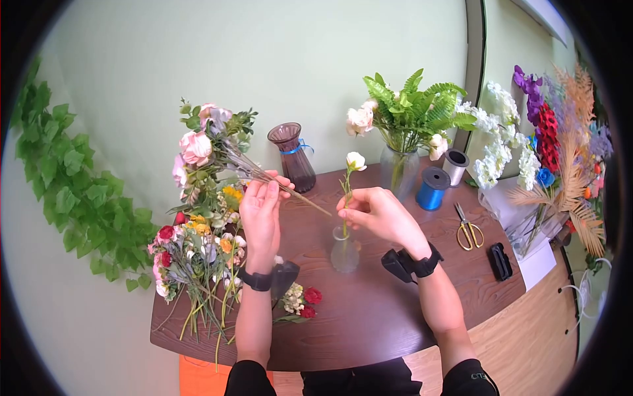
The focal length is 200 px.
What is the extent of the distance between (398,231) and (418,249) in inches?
1.64

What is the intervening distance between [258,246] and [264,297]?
0.104 m

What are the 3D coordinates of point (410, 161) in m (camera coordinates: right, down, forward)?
(0.244, -0.096, 0.441)

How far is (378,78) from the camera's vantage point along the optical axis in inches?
13.40

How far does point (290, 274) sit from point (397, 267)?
0.183 m

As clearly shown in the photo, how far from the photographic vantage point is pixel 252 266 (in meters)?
0.312

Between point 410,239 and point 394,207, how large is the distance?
5.2cm

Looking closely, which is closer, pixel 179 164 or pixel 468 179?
pixel 179 164

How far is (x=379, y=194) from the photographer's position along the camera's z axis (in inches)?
11.42

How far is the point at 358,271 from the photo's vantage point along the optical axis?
46.1 cm

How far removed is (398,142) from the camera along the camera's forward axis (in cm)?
43.2

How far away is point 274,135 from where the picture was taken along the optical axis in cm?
56.5

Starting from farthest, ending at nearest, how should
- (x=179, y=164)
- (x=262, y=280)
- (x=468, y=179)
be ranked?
(x=468, y=179) → (x=262, y=280) → (x=179, y=164)

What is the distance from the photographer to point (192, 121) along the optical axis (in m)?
0.238

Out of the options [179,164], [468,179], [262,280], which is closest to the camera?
[179,164]

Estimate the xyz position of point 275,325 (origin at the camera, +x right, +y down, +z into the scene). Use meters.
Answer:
(-0.080, 0.287, 0.403)

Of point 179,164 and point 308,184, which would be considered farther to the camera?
point 308,184

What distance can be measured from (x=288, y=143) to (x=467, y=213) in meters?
0.572

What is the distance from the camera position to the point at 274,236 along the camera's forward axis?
1.101 ft

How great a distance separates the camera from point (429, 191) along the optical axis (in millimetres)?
499

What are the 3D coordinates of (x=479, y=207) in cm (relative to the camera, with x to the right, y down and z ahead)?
(53.8, 2.0, 47.3)

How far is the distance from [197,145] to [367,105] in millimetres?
310
